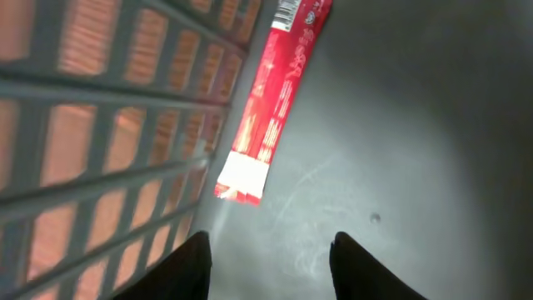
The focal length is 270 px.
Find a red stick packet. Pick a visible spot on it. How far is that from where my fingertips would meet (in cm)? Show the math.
Where the fingertips would meet: at (265, 246), depth ≈ 9.5 cm
Red stick packet: at (271, 99), depth ≈ 17.5 cm
Ahead = object depth − fingertip depth = 17.5 − 9.5 = 8.0 cm
Right of the fingertips ≈ 0.3 cm
Down from the fingertips ≈ -6.6 cm
Distance = √(ahead² + right² + down²) = √(8.0² + 0.3² + (-6.6)²) = 10.4 cm
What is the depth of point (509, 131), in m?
0.15
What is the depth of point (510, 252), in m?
0.16
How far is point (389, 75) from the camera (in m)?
0.17
